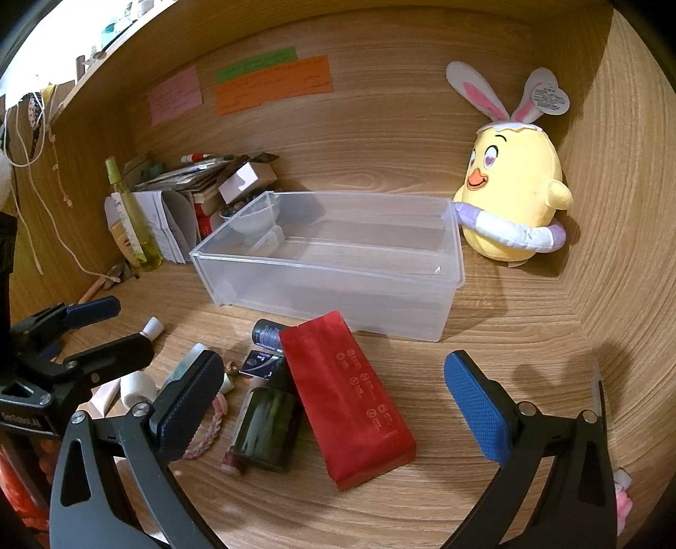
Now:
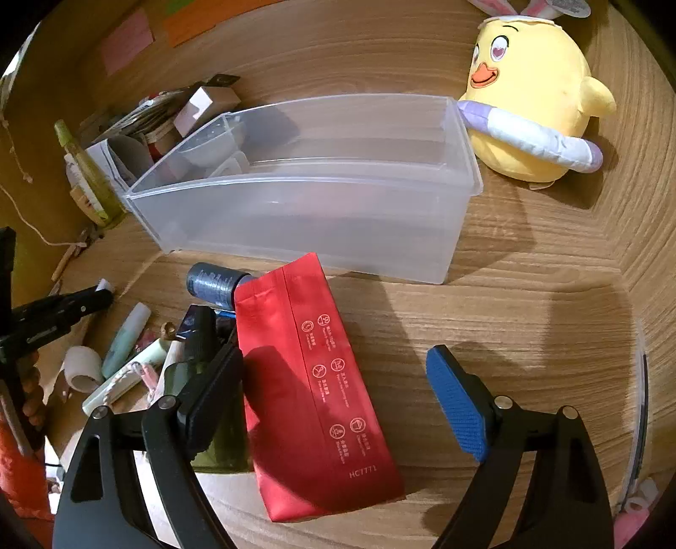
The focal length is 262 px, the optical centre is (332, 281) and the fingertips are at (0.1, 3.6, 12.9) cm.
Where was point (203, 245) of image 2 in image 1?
[251, 303]
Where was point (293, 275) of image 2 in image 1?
[324, 325]
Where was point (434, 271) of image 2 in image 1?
[431, 333]
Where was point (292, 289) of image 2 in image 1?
[324, 334]
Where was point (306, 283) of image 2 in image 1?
[334, 330]
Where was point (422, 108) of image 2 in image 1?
[427, 206]
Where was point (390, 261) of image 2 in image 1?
[398, 326]
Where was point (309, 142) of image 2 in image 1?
[333, 223]
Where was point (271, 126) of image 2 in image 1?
[302, 205]
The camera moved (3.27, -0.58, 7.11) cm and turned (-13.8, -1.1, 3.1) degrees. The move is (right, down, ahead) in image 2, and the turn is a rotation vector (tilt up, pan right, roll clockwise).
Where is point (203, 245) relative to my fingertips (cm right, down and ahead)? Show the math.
Same point in image 1: (251, 303)
Lens distortion: too large to triangulate
Estimated depth ≈ 20.0 cm
Right of the camera ≈ -10.9 cm
Down from the camera ≈ -3.0 cm
Offset = (right, down, depth) − fingertips = (-10.9, -3.0, 20.0) − (0.1, 3.6, 12.9) = (-11.0, -6.6, 7.1) cm
Would the fingertips close on that exact spot? no
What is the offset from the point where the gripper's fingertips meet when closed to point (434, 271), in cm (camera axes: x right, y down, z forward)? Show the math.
Same point in image 1: (431, 333)
Lens distortion: small
Without the rotation = (431, 333) rotated by (13.8, 1.1, -3.1) degrees = (436, 264)
Parallax in y = 264 − 271 = -7 px, too small to triangulate
Estimated depth ≈ 14.3 cm
Right of the camera ≈ 5.9 cm
Down from the camera ≈ -0.5 cm
Offset = (right, down, depth) − fingertips = (5.9, -0.5, 14.3) − (0.1, 3.6, 12.9) = (5.8, -4.1, 1.4) cm
Would the fingertips close on that exact spot? no
